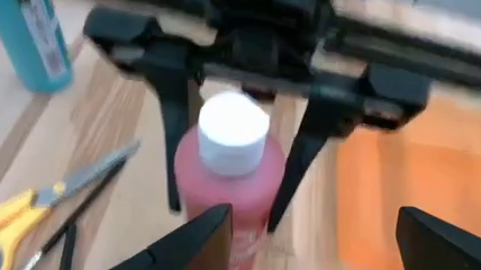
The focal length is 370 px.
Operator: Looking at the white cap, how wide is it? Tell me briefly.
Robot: About 2.5 cm.
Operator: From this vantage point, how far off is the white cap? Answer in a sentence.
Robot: The white cap sits about 13.4 cm away.
